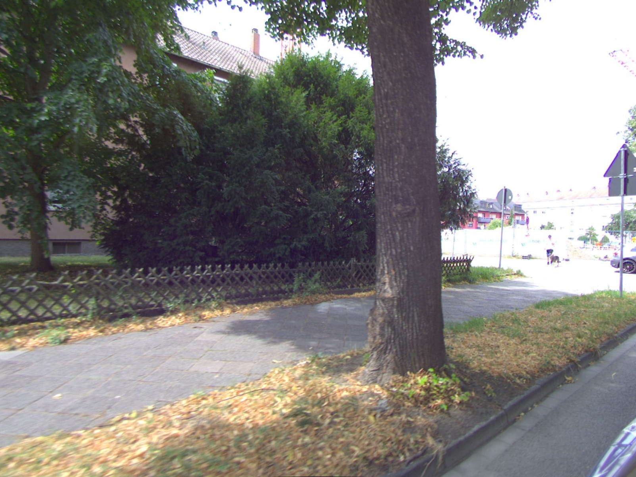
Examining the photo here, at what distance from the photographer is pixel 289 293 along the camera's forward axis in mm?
7230

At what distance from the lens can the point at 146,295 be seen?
22.4 feet

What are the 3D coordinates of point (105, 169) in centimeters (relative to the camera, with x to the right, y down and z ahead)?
(-518, -161, 961)

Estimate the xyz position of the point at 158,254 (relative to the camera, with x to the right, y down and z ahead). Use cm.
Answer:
(-343, 33, 851)

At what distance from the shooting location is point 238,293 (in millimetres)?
6643

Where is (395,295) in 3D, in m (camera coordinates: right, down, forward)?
(1.60, 1.14, 8.22)

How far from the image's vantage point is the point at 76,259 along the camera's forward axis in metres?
13.2

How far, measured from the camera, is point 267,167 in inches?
322

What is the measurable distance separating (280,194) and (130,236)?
3.82 m

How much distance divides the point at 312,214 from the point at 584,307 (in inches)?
220

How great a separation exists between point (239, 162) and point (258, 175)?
18.1 inches

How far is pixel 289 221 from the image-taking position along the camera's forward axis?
9.83 metres

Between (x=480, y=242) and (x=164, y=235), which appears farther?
(x=480, y=242)

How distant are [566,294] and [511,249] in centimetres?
2120

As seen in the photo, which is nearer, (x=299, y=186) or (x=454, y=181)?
(x=299, y=186)

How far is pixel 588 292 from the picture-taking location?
9.32m

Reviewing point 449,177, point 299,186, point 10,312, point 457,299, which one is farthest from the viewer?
point 449,177

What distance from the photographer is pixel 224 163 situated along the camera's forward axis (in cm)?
881

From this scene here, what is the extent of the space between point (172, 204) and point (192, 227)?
5.11 feet

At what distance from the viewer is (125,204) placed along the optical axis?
10.8 m

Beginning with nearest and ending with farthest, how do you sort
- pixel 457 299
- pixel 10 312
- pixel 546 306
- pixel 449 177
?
pixel 10 312 → pixel 546 306 → pixel 457 299 → pixel 449 177

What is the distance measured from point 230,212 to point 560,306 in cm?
727

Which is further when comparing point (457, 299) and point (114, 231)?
point (114, 231)
